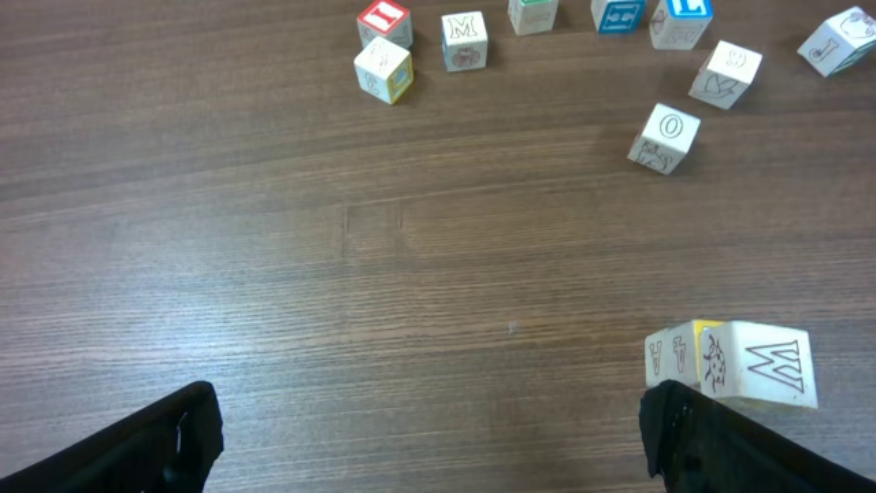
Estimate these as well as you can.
I'm wondering whether the pale cube at <661, 145> is less wide than 60 millimeters. Answer yes or no.

Yes

What depth does the camera see the pale cube at <661, 145> at? In millimeters, please. Digits only.

286

